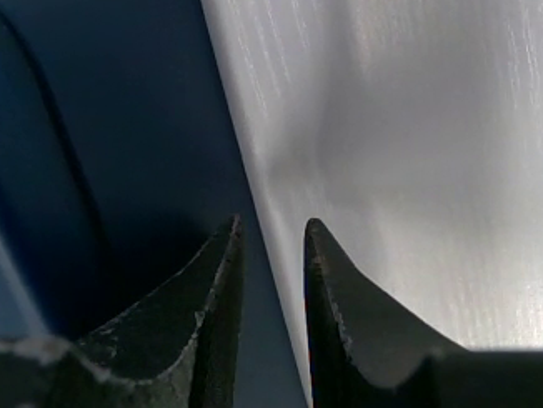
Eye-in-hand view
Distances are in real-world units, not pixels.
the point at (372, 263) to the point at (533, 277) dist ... 1.5 inches
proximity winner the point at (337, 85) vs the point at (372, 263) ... the point at (337, 85)
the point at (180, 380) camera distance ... 2.5 inches
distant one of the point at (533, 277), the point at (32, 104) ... the point at (533, 277)
